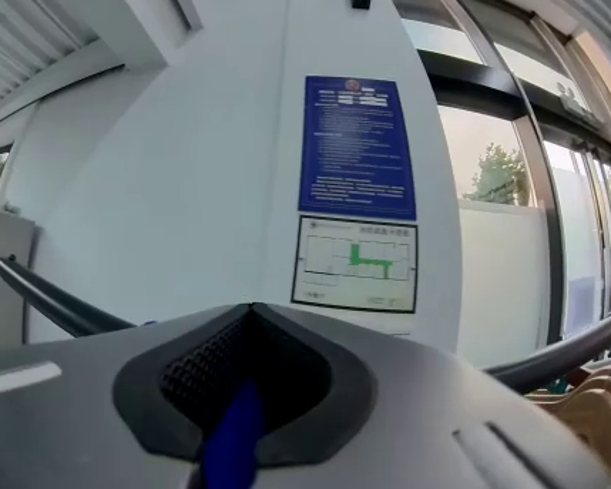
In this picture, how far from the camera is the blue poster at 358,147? 545 mm
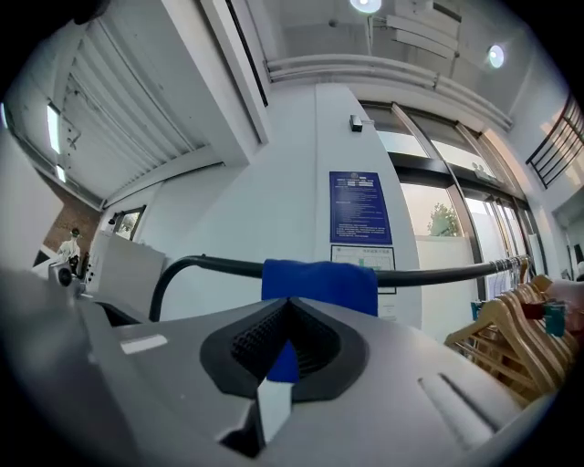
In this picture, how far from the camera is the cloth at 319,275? 165 mm
